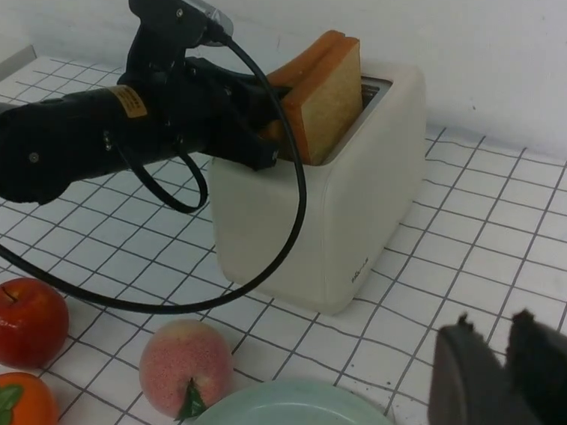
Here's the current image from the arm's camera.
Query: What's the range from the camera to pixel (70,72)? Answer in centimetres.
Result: 109.9 centimetres
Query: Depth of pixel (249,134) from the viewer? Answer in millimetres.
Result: 493 millimetres
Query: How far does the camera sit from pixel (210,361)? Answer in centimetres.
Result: 53.1 centimetres
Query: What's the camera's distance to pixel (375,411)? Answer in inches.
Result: 21.2 inches
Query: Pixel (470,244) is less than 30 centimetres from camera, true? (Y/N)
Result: N
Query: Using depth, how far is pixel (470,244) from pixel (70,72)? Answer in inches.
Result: 28.4 inches
